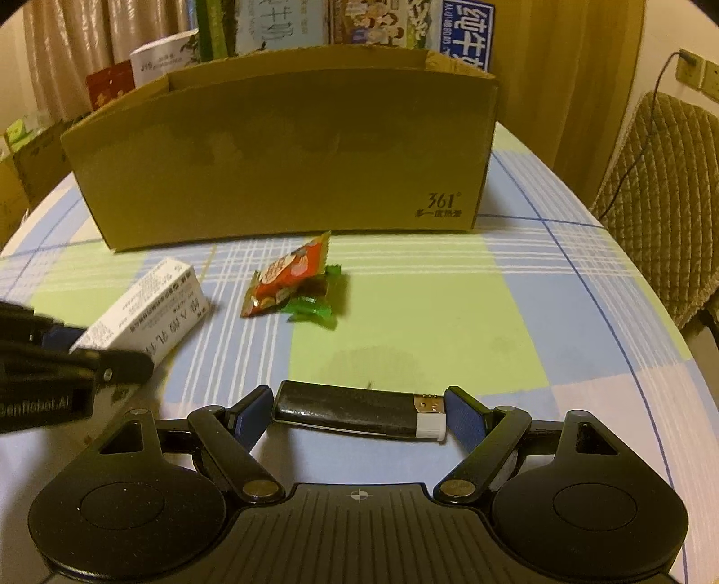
Going straight from the green candy near 312,308 to the carton near 152,314 covers 3.8 inches.
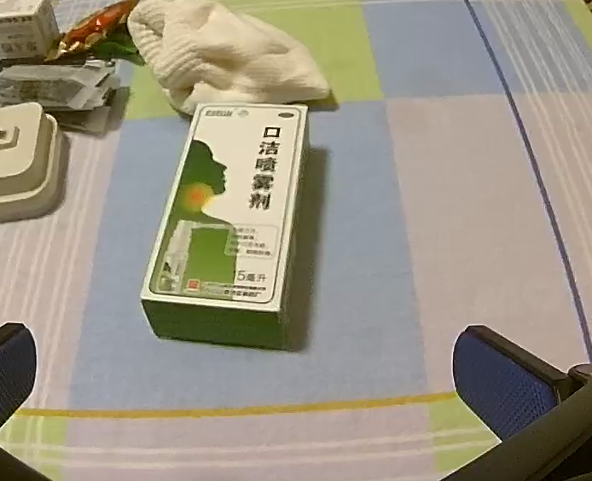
Going straight from the white plug adapter near 2,168 to the green spray carton near 229,222 covers 4.9 inches.
